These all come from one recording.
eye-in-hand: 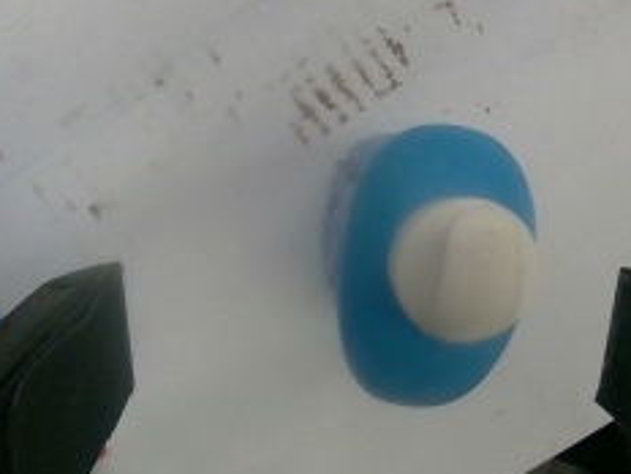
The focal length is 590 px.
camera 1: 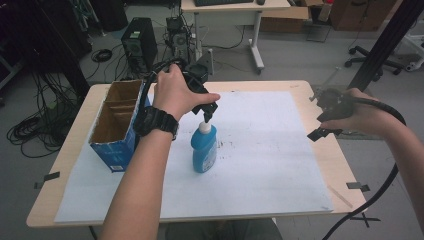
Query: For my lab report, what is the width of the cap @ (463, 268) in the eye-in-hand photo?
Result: approximately 30mm
